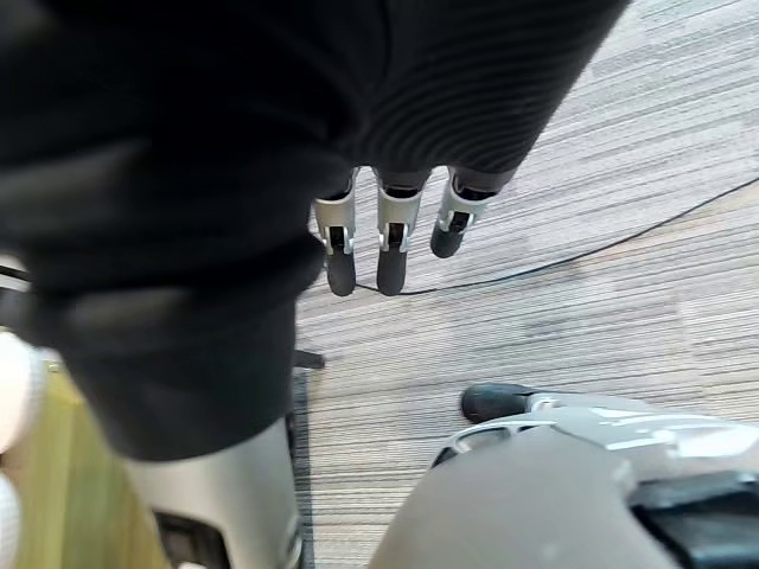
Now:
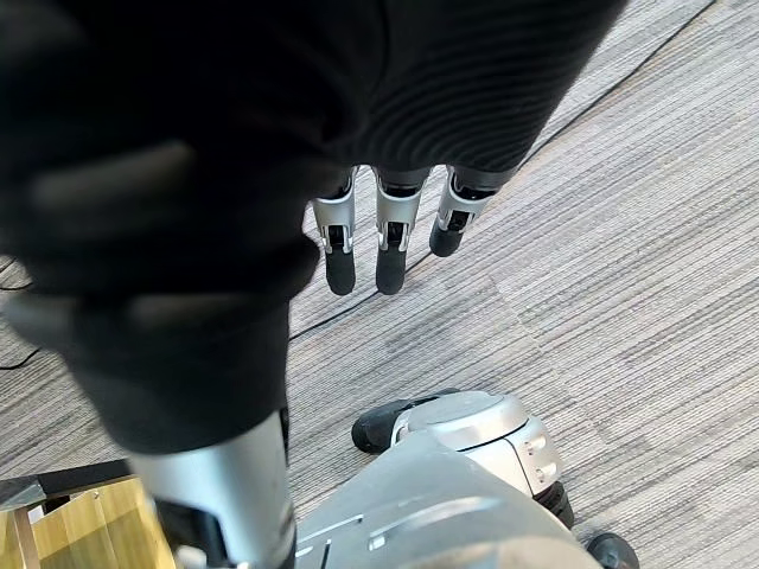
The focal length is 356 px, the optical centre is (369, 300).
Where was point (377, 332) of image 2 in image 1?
[517, 312]
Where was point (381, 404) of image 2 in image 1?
[497, 382]
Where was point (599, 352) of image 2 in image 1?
out of view
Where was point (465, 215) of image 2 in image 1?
on the gripper
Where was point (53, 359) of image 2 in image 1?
hidden
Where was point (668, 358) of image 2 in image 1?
out of view
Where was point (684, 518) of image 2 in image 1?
out of view
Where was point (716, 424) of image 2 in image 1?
out of view
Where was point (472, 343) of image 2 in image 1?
[623, 357]
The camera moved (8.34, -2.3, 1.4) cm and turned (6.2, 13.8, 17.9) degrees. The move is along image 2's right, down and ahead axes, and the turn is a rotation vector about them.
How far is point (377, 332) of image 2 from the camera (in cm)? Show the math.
Match in image 1: (517, 312)
Lens distortion: small
Corrected for the turn = (517, 312) rotated by (-6.2, -13.8, -17.9) degrees = (428, 318)
Parallax in x = 428 − 377 = 51 px
Pixels from centre = 428 − 369 = 59 px
Depth = (focal length × move right − pixels from centre × move ahead) ÷ parallax = (356 × 8.34 − 59 × 1.4) ÷ 51 = (2969.04 − 82.6) ÷ 51 = 2886.44 ÷ 51 = 56.6 cm
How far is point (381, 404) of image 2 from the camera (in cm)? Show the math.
Match in image 1: (497, 382)
Lens distortion: small
Corrected for the turn = (497, 382) rotated by (-6.2, -13.8, -17.9) degrees = (433, 387)
Parallax in x = 433 − 381 = 52 px
Pixels from centre = 433 − 369 = 64 px
Depth = (focal length × move right − pixels from centre × move ahead) ÷ parallax = (356 × 8.34 − 64 × 1.4) ÷ 52 = (2969.04 − 89.6) ÷ 52 = 2879.44 ÷ 52 = 55.4 cm
